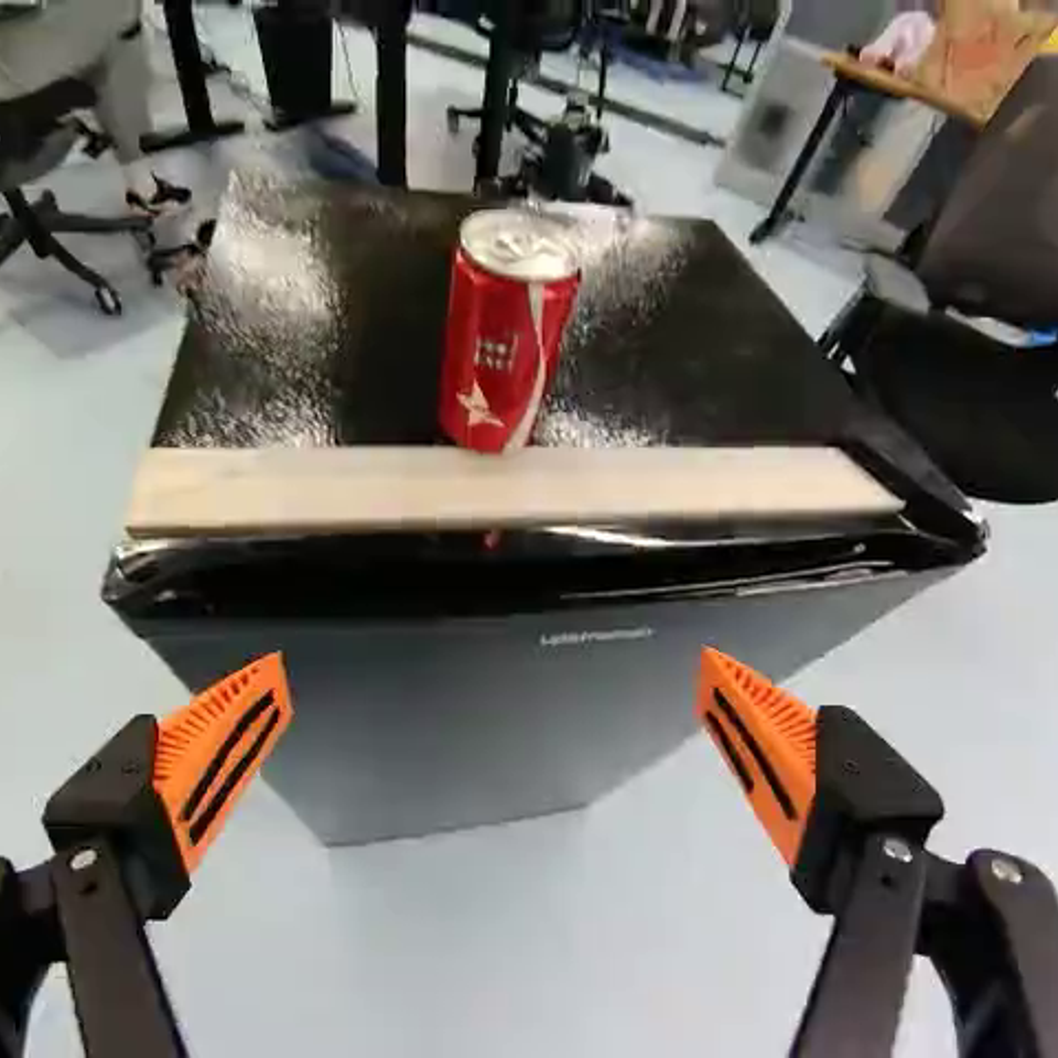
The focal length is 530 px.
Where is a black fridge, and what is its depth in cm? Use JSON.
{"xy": [452, 695], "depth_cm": 35.7}
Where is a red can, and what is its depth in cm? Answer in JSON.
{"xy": [505, 355], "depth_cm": 24.5}
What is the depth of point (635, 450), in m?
0.32
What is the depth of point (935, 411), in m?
1.07
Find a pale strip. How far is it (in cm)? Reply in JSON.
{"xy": [715, 488], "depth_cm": 31.1}
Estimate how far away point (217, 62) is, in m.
2.90
